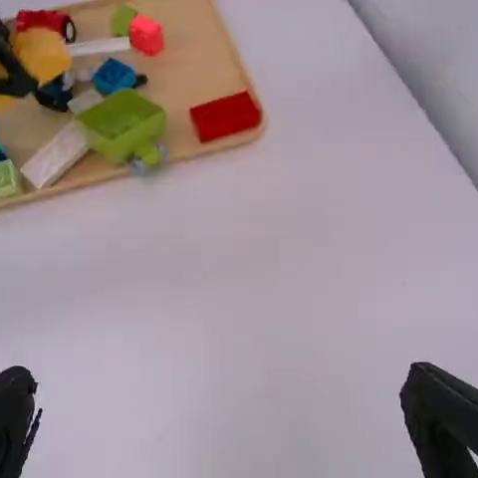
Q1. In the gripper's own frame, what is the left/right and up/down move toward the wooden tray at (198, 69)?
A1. left 2.5 centimetres / up 5.8 centimetres

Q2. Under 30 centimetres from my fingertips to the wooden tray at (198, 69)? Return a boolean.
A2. false

